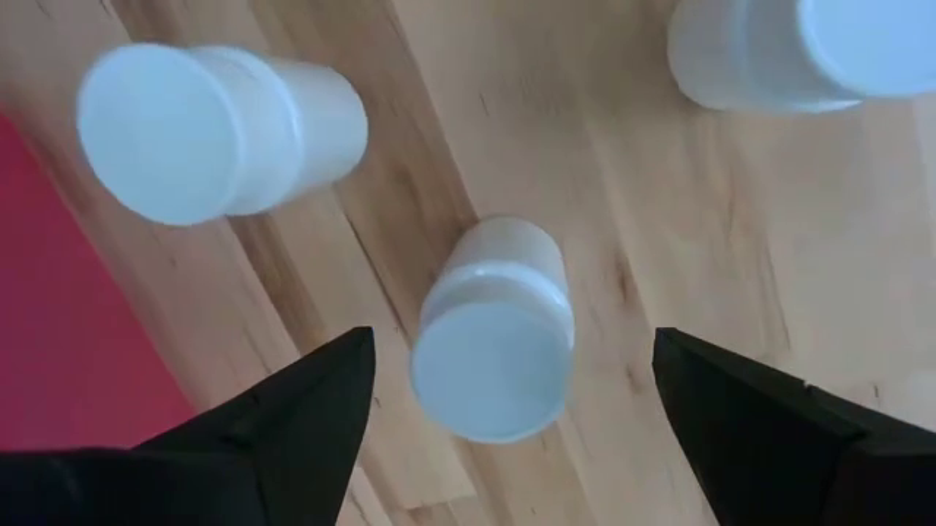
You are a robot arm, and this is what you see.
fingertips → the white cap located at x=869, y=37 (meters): 0.083
